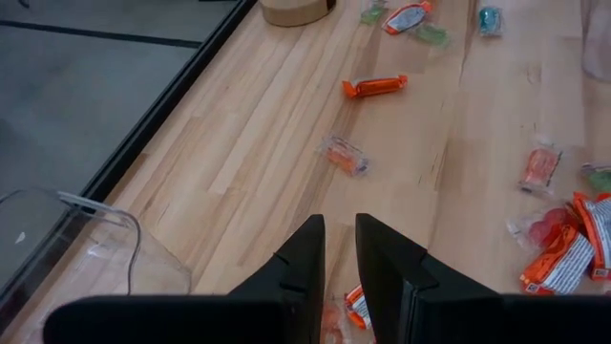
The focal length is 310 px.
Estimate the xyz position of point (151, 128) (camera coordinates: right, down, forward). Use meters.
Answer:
(-0.223, -0.066, 0.440)

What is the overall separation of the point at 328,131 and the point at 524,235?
9.19 inches

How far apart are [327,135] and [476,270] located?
217 mm

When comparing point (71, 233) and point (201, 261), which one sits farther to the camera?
point (71, 233)

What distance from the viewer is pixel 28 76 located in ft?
7.17

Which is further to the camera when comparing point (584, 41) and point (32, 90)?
point (32, 90)

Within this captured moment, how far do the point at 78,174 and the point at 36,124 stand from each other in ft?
2.05

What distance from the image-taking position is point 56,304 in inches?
12.85

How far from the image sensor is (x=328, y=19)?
0.52m

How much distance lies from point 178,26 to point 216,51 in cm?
204.2

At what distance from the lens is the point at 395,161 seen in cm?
35.3

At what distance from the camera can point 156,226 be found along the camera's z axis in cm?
35.9

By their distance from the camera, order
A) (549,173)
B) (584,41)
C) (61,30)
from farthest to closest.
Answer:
(61,30) > (584,41) > (549,173)

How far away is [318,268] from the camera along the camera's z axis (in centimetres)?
7.3

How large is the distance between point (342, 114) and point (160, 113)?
0.26 metres

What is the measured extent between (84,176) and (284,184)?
1652 mm

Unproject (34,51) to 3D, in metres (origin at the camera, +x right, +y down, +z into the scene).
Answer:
(-2.104, -0.953, 2.362)

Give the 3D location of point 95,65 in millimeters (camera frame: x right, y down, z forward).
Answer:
(-1462, -755, 2113)

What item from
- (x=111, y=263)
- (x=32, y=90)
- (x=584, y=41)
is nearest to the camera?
(x=111, y=263)

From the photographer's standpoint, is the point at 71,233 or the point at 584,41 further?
the point at 584,41

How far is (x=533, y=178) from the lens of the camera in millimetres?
307

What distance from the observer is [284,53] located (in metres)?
0.49

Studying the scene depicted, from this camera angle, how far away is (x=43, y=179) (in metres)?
1.62
